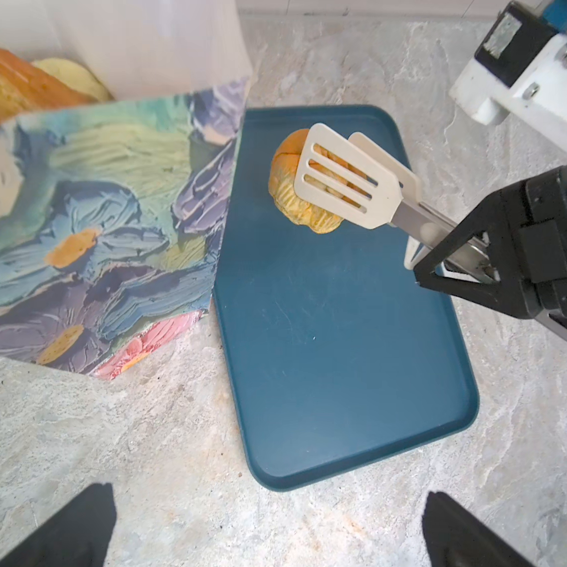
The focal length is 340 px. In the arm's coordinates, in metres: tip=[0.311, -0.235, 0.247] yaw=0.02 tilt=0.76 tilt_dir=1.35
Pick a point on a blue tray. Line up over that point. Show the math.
Blue tray: pixel (325, 353)
Going straight down, the gripper lands at: (209, 434)
Error right in the picture: about 0.116 m
Error up in the picture: about 0.074 m
Picture right, in the arm's axes = (cos(yaw), sin(yaw)) = (cos(0.02), sin(0.02)) = (1.000, 0.020)
Picture up, in the arm's axes = (-sin(yaw), cos(yaw)) = (-0.020, 1.000)
Move = error right * picture right + error up * picture up = 0.116 * (1.000, 0.020) + 0.074 * (-0.020, 1.000) = (0.115, 0.076) m
Goal = tip + move = (0.311, -0.235) + (0.115, 0.076) = (0.426, -0.159) m
Length of the move = sqrt(0.115^2 + 0.076^2) = 0.138 m
Lined up already (within 0.02 m)? 0.138 >= 0.02, so no
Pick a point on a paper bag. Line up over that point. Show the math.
Paper bag: pixel (39, 222)
Going straight down, the gripper lands at: (209, 434)
Error right in the picture: about -0.067 m
Error up in the picture: about 0.071 m
Picture right, in the arm's axes = (cos(yaw), sin(yaw)) = (cos(0.02), sin(0.02)) = (1.000, 0.020)
Picture up, in the arm's axes = (-sin(yaw), cos(yaw)) = (-0.020, 1.000)
Move = error right * picture right + error up * picture up = -0.067 * (1.000, 0.020) + 0.071 * (-0.020, 1.000) = (-0.068, 0.070) m
Goal = tip + move = (0.311, -0.235) + (-0.068, 0.070) = (0.243, -0.165) m
Length of the move = sqrt((-0.068)^2 + 0.070^2) = 0.098 m
Lined up already (within 0.02 m)? 0.098 >= 0.02, so no
